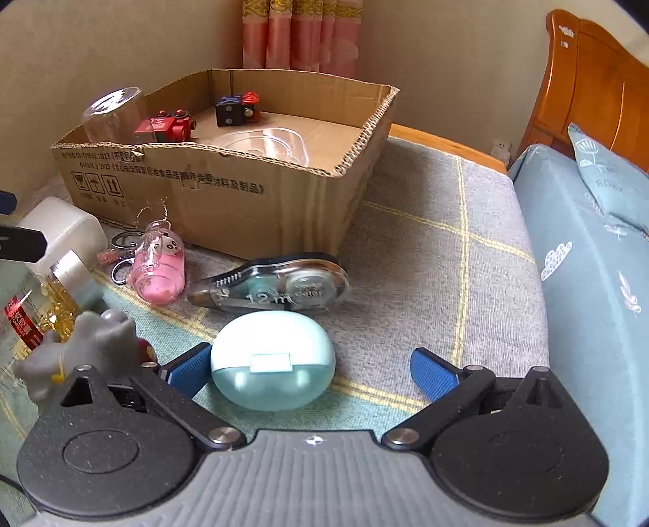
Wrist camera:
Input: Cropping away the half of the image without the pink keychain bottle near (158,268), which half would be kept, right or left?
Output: left
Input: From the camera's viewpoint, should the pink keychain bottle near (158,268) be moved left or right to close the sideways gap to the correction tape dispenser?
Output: right
